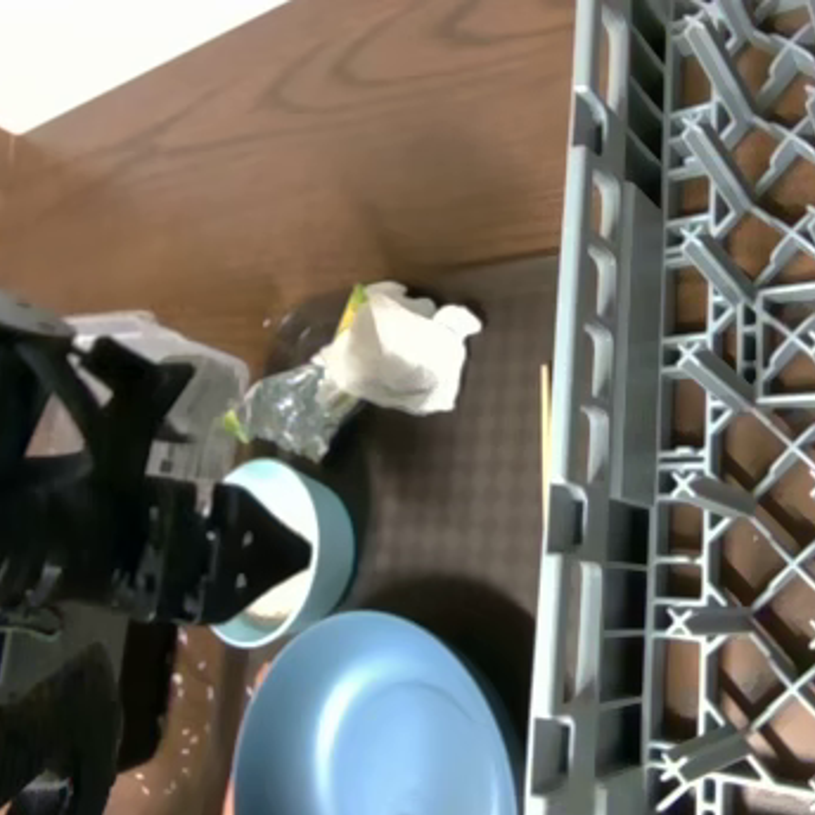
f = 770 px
Q1. If I want the fingers aimed exactly at the plate near (373, 759), how do I shift them without going forward? Round it.
A1. left by 9 cm / down by 30 cm

Q2. Work out how far left or right the light-blue cup near (287, 493) is from the claw. Round it.
A2. left by 16 cm

Q3. Determine the axial distance between the fingertips and the plate near (373, 759). Round it.
A3. 26 cm

Q4. what's the forward distance to the light-blue cup near (287, 493) from the fingertips along the gripper's axis
Round it.
A4. 37 cm

